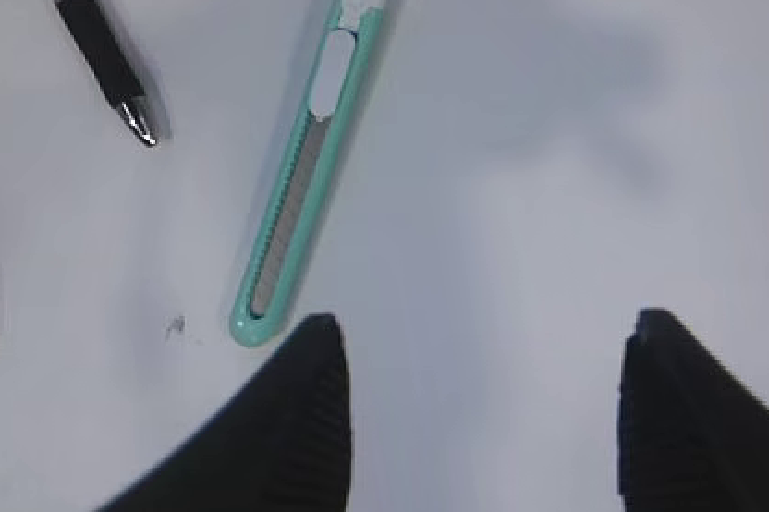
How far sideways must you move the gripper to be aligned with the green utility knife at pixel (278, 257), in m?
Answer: Something like 0.063 m to the left.
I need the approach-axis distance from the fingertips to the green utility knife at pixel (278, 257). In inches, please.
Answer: Estimated 6.0 in.
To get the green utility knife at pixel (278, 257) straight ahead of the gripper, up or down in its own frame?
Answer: Shift down.
